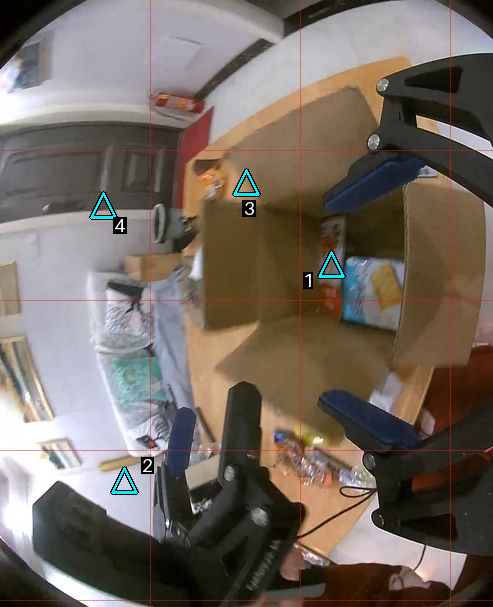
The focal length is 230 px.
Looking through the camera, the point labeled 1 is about 29.4 centimeters away.
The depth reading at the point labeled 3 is 22.1 centimeters.
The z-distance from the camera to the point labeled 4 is 151.6 centimeters.
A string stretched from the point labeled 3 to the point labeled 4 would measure 196.4 centimeters.
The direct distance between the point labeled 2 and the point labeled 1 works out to 257.5 centimeters.
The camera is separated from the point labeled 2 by 150.8 centimeters.
